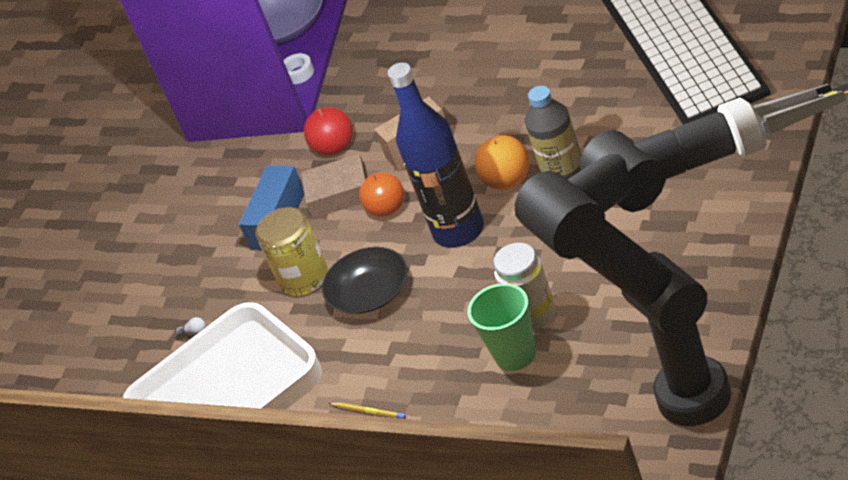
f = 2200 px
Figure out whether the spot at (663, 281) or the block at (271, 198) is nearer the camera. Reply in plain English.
Of the block at (271, 198) and the spot at (663, 281), nearest the camera position is the spot at (663, 281).
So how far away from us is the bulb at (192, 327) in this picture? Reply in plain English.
Looking through the camera, the bulb at (192, 327) is about 10.1 ft away.
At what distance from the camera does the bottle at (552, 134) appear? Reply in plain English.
The bottle at (552, 134) has a depth from the camera of 9.9 ft.
